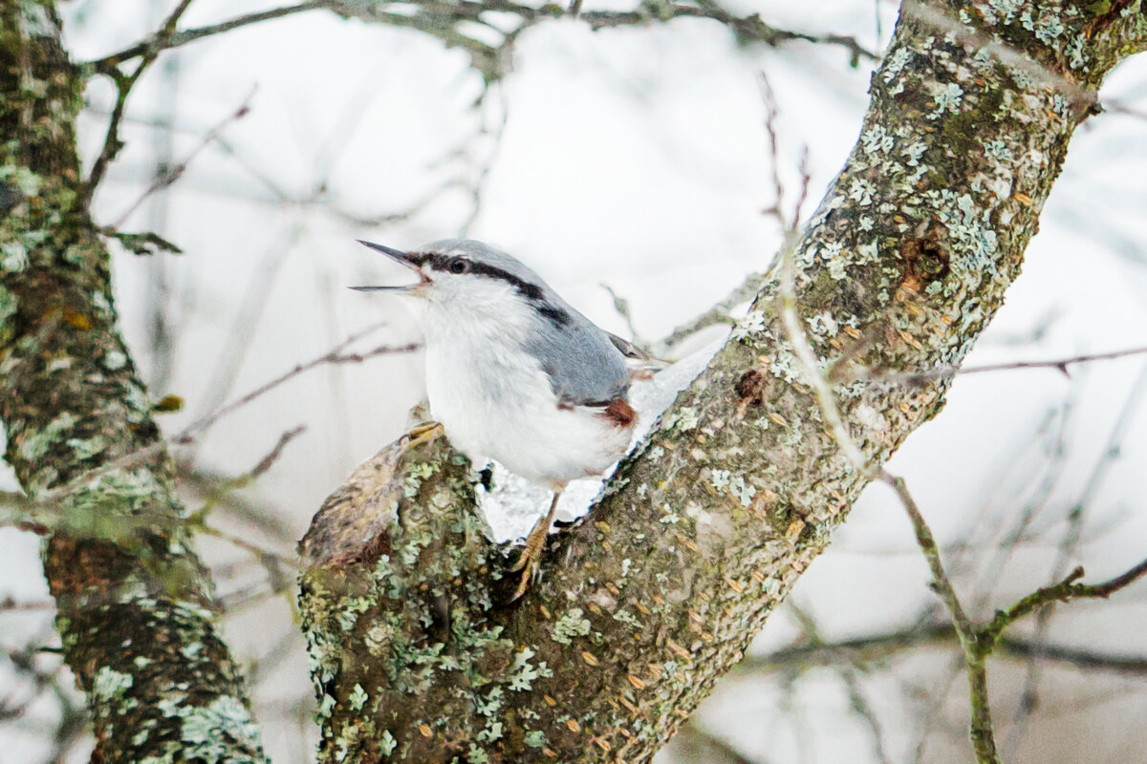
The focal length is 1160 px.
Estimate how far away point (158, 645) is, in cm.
30.0
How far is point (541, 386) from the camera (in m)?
0.324
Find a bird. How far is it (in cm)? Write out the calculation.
Position in the image: (518, 372)
Edges: (432, 242), (587, 476)
Apparent size = sqrt((587 - 432)**2 + (476 - 242)**2) = 281 px
True size ~ 8.0 cm
Distance = focal length * true size / apparent size = 1160 * 8.0 / 281 = 33.0 cm
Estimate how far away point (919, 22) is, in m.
0.284
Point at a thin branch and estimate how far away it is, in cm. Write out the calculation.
Position in the image: (234, 404)
Edges: (45, 498), (417, 343)
Apparent size = sqrt((417 - 45)**2 + (498 - 343)**2) = 403 px
True size ~ 10.5 cm
Distance = focal length * true size / apparent size = 1160 * 10.5 / 403 = 30.2 cm
